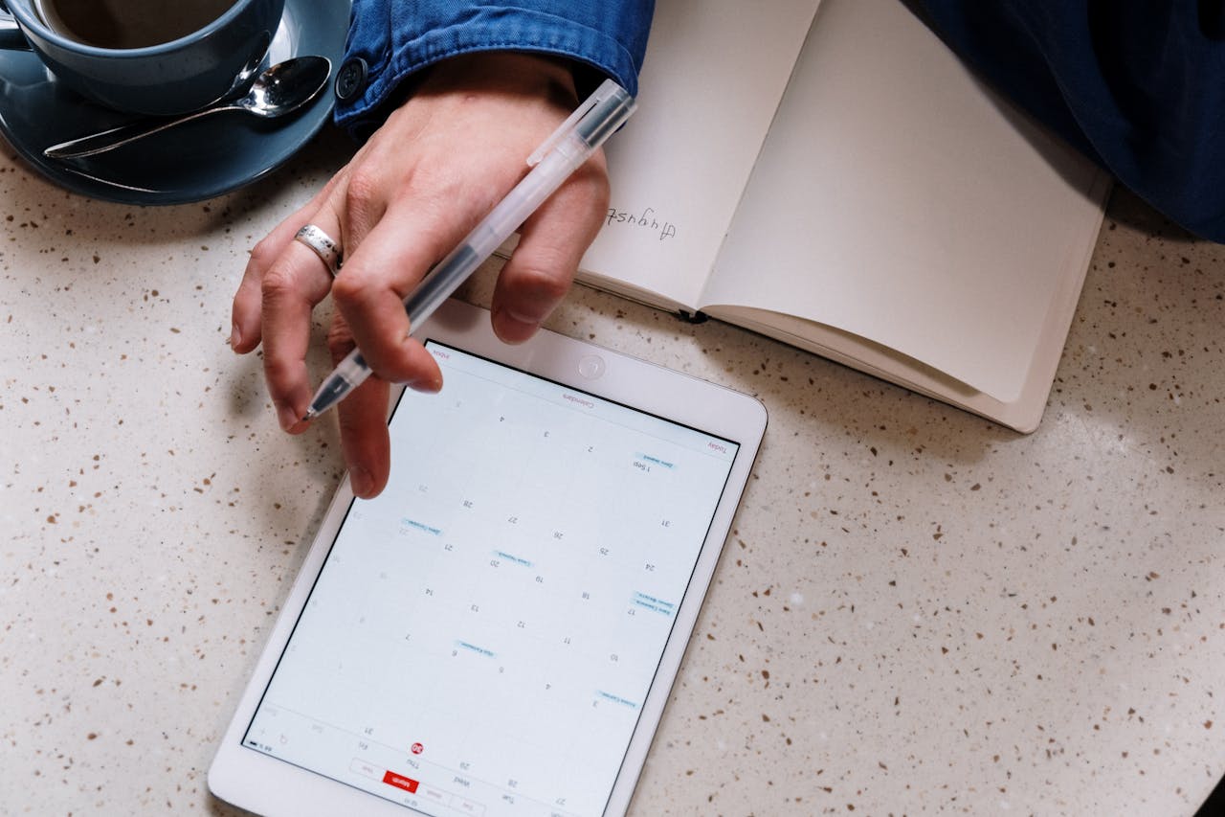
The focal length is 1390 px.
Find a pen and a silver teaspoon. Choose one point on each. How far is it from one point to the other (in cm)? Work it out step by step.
Pen: pixel (497, 222), depth ≈ 46.9 cm
Silver teaspoon: pixel (256, 101), depth ≈ 52.3 cm
Difference in the image plane ≈ 10.8 cm
Depth difference = 52.3 − 46.9 = 5.4 cm
Total distance = √(difference in the image plane² + depth difference²) = √(10.8² + 5.4²) = 12.1 cm
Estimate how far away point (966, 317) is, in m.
0.517
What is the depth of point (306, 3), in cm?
54.3
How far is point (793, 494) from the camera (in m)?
0.526
